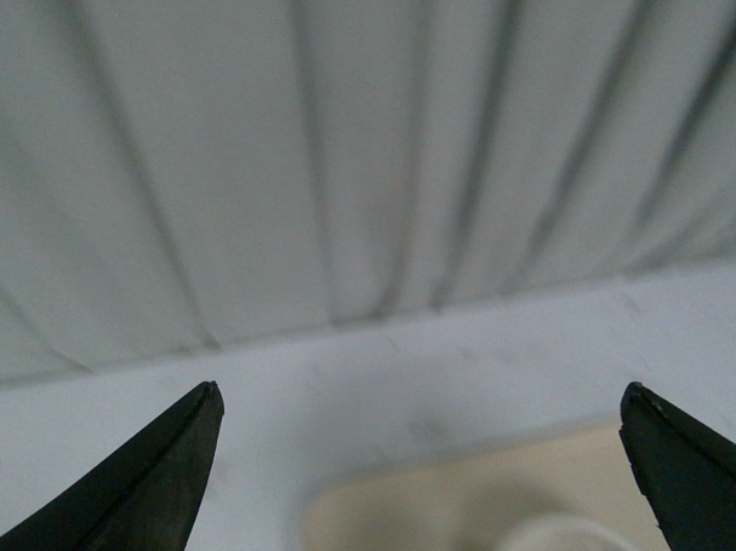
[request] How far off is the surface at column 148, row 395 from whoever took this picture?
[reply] 41.7 cm.
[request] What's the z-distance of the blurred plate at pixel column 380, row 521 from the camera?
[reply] 33.6 cm.
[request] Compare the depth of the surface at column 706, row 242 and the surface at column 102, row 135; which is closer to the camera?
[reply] The surface at column 102, row 135.
